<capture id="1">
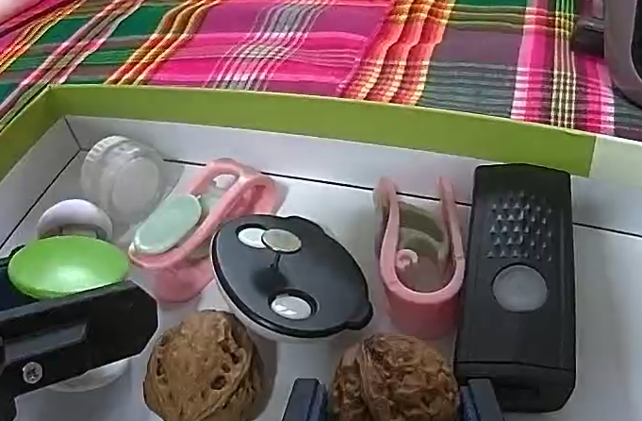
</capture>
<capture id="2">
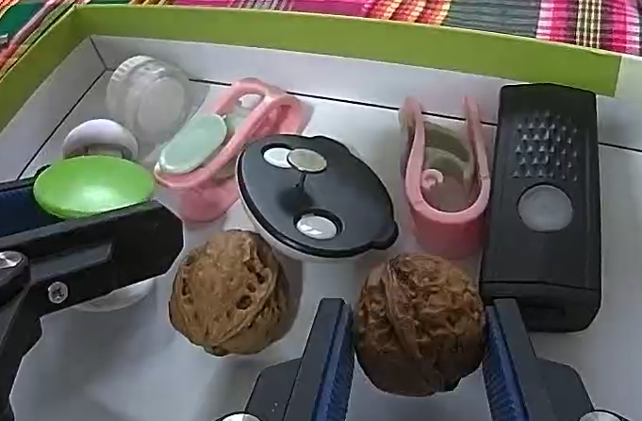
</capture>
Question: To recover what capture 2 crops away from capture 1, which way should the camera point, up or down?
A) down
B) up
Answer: B)

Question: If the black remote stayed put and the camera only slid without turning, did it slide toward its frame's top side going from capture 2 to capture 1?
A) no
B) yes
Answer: B)

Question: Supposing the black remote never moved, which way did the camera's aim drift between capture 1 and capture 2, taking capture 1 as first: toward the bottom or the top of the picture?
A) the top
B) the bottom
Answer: B)

